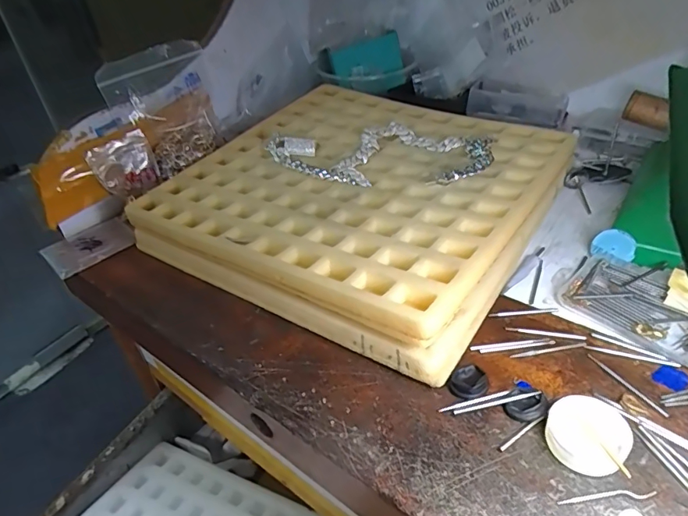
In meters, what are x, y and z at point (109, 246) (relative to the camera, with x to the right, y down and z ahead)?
(-0.183, -0.009, 0.362)

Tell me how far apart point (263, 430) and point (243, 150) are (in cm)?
24.2

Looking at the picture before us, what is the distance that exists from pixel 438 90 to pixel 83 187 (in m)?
0.35

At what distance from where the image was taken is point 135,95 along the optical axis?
38.1cm

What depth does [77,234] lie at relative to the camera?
37.8 centimetres

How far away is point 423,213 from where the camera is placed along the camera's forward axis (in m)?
0.30

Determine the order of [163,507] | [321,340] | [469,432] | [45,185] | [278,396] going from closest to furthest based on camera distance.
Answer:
[469,432], [278,396], [321,340], [45,185], [163,507]

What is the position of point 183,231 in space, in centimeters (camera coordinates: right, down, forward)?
(-10.9, -1.8, 31.4)

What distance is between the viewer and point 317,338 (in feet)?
0.89

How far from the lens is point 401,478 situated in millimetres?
202

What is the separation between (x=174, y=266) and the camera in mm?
334

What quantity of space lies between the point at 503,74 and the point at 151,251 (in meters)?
0.38

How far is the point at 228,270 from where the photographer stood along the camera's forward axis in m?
0.30

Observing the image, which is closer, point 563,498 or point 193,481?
point 563,498

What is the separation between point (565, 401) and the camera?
21.2 centimetres

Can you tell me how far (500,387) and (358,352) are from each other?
0.248ft

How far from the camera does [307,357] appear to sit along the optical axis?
0.856 ft

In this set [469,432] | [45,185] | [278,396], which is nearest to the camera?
[469,432]

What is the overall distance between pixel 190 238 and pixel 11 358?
5.362ft

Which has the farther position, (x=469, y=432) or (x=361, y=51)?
(x=361, y=51)

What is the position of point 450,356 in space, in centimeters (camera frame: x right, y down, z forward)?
(5.5, 5.1, 24.1)

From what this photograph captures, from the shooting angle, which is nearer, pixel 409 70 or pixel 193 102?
pixel 193 102

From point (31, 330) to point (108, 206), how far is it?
150.1cm
